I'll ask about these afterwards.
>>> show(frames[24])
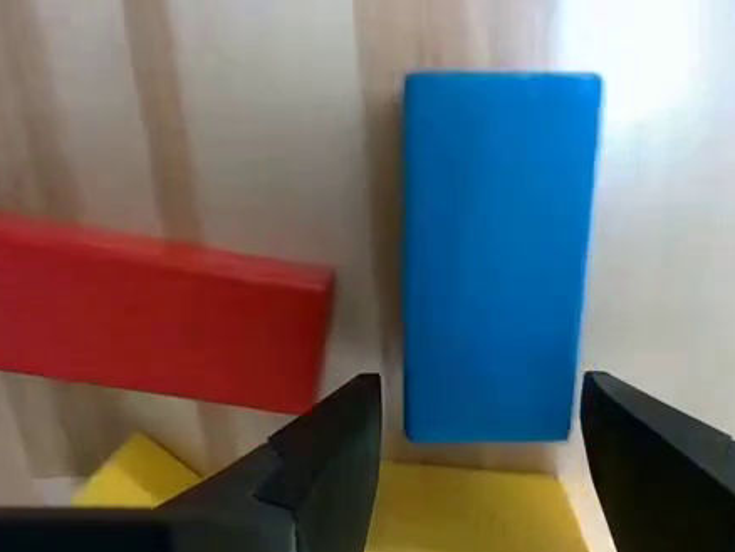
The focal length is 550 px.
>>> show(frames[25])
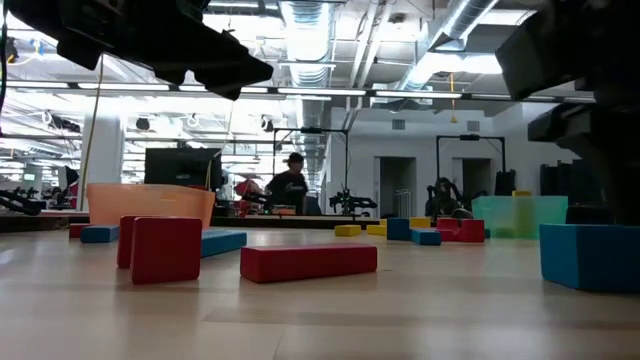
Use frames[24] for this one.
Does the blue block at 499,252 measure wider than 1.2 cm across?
yes
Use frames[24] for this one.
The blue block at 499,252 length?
about 6 cm
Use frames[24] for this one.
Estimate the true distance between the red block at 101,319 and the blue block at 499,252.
about 8 cm
